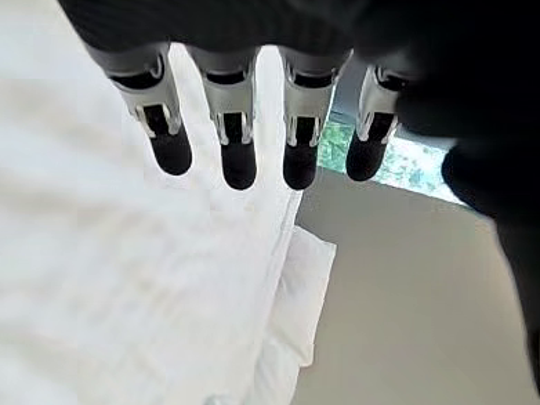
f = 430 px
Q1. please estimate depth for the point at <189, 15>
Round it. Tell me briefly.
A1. The camera is 8 cm from the point at <189, 15>.

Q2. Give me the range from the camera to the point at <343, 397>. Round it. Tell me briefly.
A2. The camera is 145 cm from the point at <343, 397>.

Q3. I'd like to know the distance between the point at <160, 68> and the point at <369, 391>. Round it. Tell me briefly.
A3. I'd say 155 cm.

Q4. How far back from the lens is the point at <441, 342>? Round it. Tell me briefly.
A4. Depth: 154 cm.

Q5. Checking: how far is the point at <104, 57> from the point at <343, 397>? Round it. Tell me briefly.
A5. approx 155 cm

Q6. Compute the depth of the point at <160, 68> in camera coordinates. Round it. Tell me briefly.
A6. About 13 cm from the camera.

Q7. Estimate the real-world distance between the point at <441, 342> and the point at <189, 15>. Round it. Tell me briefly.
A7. approx 168 cm

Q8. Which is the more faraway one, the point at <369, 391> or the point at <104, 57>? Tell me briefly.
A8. The point at <369, 391> is more distant.

